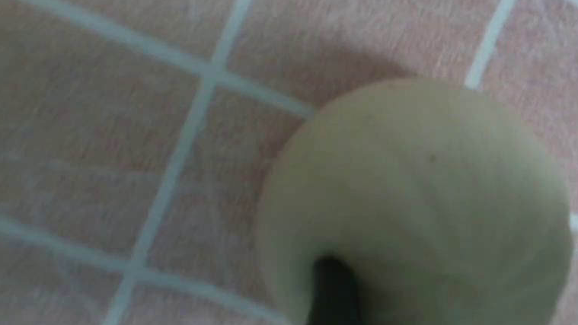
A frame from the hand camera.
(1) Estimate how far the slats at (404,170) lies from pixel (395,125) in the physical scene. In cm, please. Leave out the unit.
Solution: slats not found
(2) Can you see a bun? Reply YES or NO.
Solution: YES
